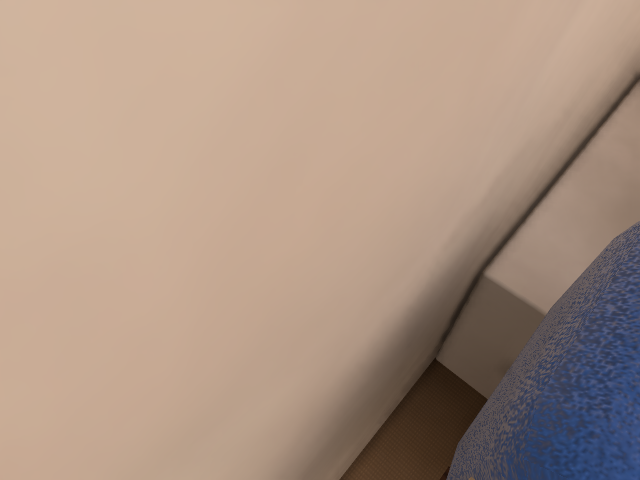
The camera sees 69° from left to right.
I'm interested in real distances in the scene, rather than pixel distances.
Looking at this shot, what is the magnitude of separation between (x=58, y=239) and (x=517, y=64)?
35.0 centimetres

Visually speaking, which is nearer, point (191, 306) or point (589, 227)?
point (191, 306)

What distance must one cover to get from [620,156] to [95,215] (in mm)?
1399

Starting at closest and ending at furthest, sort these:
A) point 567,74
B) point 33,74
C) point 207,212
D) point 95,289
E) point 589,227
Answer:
point 33,74 < point 95,289 < point 207,212 < point 567,74 < point 589,227

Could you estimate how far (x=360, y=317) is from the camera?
436 millimetres

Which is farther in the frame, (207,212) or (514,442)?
(514,442)

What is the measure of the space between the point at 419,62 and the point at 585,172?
1153 mm

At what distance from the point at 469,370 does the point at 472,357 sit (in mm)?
81

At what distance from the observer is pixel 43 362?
0.476 feet

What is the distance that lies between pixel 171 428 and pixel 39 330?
134 mm

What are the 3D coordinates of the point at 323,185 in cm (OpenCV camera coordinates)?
(0.2, -2.6, 22.3)

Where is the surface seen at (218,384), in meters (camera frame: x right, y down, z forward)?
(-0.057, 0.081, 0.264)

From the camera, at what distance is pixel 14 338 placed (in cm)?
13.1

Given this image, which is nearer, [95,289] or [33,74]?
[33,74]

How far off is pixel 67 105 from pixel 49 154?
1.2 centimetres

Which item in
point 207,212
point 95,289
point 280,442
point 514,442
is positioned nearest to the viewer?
point 95,289

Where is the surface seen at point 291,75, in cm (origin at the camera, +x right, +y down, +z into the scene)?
(-1.0, -5.6, 15.8)

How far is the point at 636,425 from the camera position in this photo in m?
0.38

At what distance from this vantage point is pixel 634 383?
40.5cm

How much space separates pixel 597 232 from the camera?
1.09 m

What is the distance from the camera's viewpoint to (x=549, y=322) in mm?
639

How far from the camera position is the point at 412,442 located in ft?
4.94

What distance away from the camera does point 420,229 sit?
42.1 centimetres
